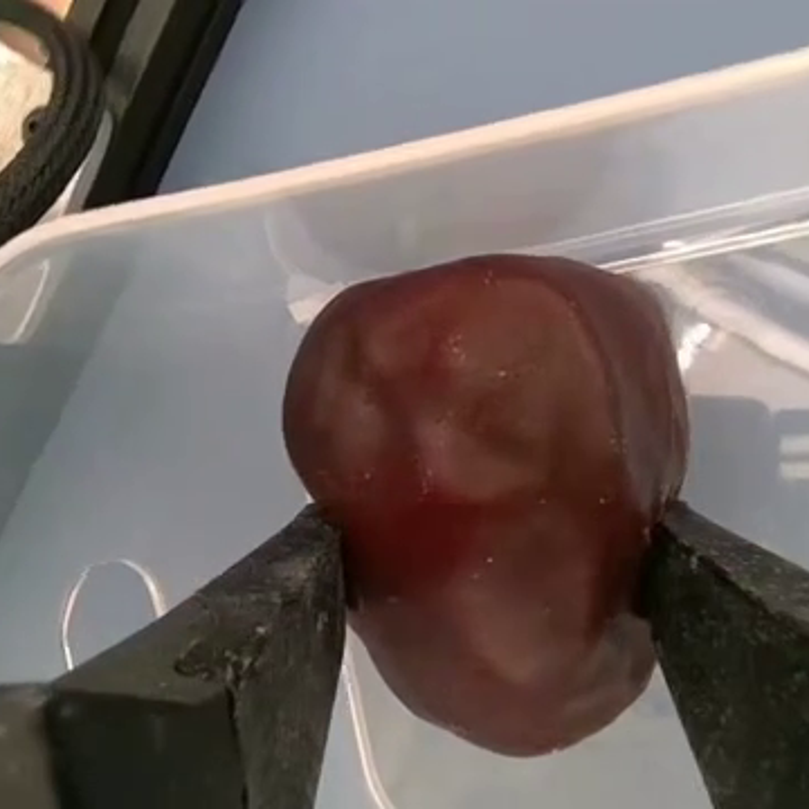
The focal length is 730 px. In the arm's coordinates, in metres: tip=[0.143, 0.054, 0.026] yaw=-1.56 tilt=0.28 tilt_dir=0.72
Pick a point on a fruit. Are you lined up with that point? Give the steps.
Fruit: pixel (486, 486)
Going straight down, the gripper lands at: (493, 537)
Error right in the image ≈ 0.001 m
Error up in the image ≈ 0.014 m
Image right, in the arm's axes = (cos(yaw), sin(yaw)) = (cos(-1.56), sin(-1.56)) = (0.011, -1.000)
Image up, in the arm's axes = (-sin(yaw), cos(yaw)) = (1.000, 0.011)
Move = error right × image right + error up × image up = 0.001 × (0.011, -1.000) + 0.014 × (1.000, 0.011) = (0.014, -0.001) m
Target = tip + move = (0.143, 0.054) + (0.014, -0.001) = (0.157, 0.053) m
Distance to move = √(0.014² + (-0.001)²) = 0.014 m
Lined up (within 0.02 m)? 0.014 < 0.02, so yes
